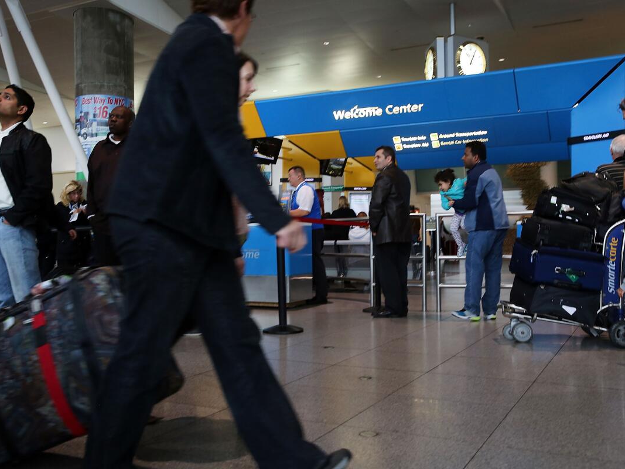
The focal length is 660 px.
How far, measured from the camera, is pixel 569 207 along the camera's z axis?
4.83 metres

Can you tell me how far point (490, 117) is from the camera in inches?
384

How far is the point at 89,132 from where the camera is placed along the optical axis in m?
11.6

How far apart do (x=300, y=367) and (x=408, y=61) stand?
553 inches

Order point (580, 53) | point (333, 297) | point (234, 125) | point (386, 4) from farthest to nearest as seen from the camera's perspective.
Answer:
1. point (580, 53)
2. point (386, 4)
3. point (333, 297)
4. point (234, 125)

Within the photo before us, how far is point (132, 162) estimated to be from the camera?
1.74m

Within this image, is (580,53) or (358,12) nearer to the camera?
(358,12)

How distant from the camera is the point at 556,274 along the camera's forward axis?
4.83 metres

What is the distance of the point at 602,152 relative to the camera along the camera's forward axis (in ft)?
27.5

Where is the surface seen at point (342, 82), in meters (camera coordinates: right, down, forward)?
(0.87, -4.39, 19.08)

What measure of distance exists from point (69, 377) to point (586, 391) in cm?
253

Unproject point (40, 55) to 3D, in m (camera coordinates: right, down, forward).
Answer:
(-4.36, -2.86, 10.46)

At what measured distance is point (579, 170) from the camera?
27.7 ft

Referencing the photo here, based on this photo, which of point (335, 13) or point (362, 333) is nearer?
point (362, 333)

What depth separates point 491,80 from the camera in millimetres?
9393

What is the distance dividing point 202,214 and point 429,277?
39.2ft

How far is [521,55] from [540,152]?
731cm

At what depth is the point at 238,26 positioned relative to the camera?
73.0 inches

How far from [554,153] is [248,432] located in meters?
9.47

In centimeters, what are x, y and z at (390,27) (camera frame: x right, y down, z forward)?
(166, -441, 1401)

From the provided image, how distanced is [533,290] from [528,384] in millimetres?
1580

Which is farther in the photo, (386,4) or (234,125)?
(386,4)

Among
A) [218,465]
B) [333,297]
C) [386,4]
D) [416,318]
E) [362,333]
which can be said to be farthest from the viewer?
[386,4]
